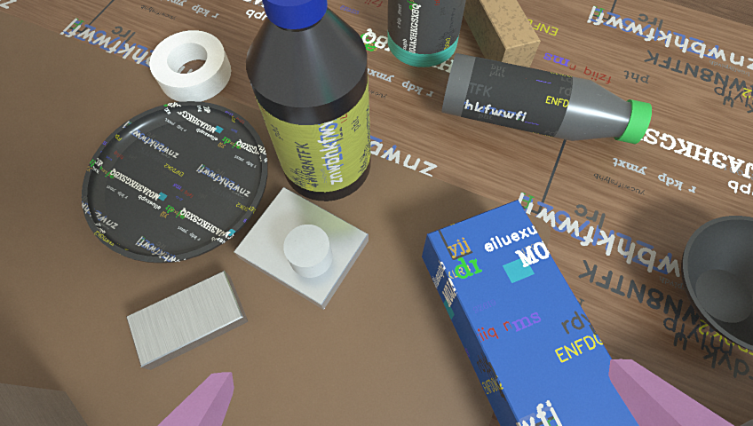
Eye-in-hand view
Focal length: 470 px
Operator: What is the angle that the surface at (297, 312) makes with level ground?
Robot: about 0 deg
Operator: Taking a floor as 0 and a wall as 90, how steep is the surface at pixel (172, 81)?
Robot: about 1 deg
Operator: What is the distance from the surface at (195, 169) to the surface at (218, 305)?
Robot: about 11.2 cm
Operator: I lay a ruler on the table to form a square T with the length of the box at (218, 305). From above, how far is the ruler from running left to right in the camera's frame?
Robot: about 64 deg
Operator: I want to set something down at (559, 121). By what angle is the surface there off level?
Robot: about 66 deg
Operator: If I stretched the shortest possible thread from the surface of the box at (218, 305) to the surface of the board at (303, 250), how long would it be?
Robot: about 1.3 cm
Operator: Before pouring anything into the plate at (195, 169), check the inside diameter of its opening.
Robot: about 12.4 cm
